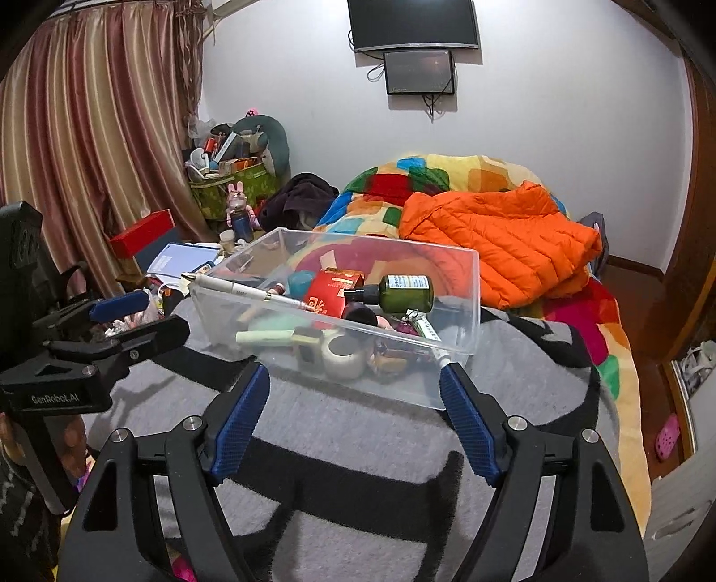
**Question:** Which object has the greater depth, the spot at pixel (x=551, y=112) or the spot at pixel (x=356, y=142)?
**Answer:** the spot at pixel (x=356, y=142)

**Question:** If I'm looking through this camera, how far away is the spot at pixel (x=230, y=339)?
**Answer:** approximately 265 mm

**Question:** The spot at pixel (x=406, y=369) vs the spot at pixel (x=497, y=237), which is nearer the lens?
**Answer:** the spot at pixel (x=406, y=369)

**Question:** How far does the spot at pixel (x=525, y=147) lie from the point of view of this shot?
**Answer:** approximately 1239 mm

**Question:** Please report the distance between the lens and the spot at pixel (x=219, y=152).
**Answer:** approximately 1589 mm

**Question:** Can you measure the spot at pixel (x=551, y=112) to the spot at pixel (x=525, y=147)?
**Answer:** approximately 320 mm

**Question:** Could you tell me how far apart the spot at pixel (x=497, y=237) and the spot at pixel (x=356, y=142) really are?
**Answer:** approximately 1463 mm

